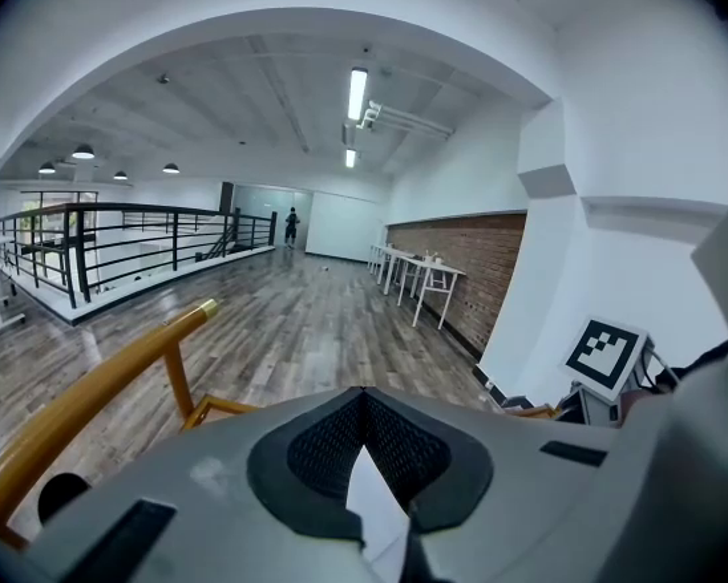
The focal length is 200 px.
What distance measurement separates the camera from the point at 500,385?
1241 mm

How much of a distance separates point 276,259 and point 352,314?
11.088 feet

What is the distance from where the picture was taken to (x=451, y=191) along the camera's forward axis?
2.46m

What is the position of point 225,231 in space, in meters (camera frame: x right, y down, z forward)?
(-2.692, -1.167, 3.379)

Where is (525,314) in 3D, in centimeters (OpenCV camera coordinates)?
(109.1, 15.3, 116.0)

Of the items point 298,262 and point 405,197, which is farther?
point 298,262

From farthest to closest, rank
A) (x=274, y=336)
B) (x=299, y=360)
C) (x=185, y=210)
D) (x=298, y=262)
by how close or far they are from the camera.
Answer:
(x=298, y=262), (x=185, y=210), (x=274, y=336), (x=299, y=360)

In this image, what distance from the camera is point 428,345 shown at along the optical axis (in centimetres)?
194.4

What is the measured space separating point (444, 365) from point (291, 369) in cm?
124.3

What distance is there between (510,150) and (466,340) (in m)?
1.93

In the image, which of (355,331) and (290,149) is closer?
(355,331)

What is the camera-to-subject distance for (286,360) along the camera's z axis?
134.2 centimetres

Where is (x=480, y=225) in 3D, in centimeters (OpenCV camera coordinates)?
(130.0, -74.1, 203.0)

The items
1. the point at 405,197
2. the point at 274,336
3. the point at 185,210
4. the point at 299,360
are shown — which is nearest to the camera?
the point at 299,360

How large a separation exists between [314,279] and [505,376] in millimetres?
3177

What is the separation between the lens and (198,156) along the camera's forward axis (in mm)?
4078

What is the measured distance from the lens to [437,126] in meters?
2.36

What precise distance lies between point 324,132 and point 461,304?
4.79 meters

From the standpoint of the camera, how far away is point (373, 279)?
178.04 inches

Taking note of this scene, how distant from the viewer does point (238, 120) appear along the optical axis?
3434mm

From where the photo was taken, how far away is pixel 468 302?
210.5 cm

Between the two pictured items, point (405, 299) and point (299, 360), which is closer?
point (299, 360)

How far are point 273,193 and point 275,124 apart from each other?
1832 millimetres
